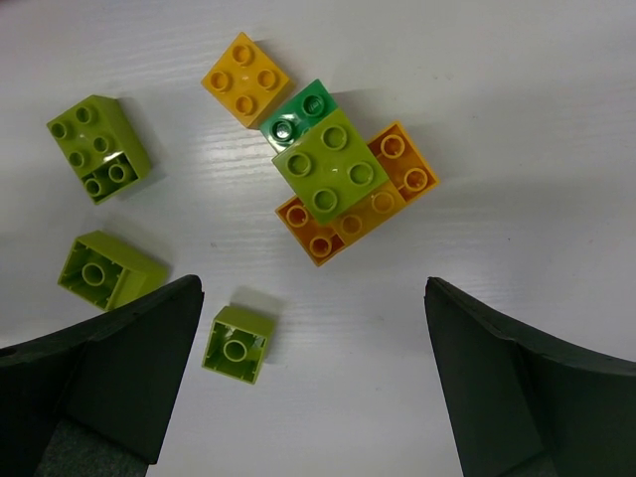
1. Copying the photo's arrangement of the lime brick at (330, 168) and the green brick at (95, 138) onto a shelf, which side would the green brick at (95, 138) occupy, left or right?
left
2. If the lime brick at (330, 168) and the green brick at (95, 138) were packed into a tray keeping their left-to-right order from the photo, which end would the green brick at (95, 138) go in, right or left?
left
